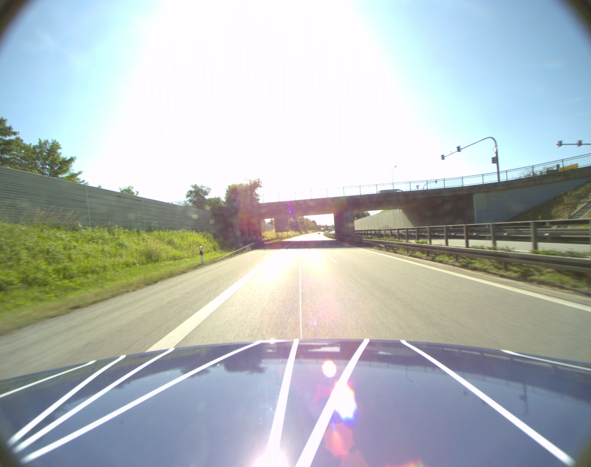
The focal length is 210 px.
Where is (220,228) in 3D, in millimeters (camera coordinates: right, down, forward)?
(-10969, -1114, 29820)

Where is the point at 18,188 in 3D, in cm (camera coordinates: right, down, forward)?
(-1214, -204, 905)

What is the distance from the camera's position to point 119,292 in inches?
244

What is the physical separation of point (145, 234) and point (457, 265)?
19.7 meters

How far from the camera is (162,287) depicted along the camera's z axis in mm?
6737

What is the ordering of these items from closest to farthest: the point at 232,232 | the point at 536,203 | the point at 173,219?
the point at 173,219
the point at 536,203
the point at 232,232

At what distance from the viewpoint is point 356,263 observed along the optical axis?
1083 cm

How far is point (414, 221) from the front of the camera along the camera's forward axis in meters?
41.3

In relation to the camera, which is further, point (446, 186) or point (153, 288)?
point (446, 186)

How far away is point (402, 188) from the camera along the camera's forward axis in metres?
26.7

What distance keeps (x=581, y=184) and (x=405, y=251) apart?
2383cm

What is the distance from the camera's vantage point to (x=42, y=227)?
949 centimetres

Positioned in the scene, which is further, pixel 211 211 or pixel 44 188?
pixel 211 211

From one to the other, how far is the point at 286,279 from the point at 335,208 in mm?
27250

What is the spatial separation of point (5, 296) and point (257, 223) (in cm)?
3543

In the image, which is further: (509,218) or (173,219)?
(509,218)

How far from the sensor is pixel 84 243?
10.2 meters

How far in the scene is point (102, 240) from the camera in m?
11.4

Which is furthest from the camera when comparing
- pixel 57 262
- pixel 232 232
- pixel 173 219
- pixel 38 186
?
pixel 232 232

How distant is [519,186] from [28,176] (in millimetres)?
40773

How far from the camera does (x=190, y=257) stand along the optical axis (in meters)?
15.6

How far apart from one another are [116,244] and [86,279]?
4.17m

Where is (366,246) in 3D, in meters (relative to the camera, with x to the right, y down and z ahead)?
(6.91, 1.01, 20.56)
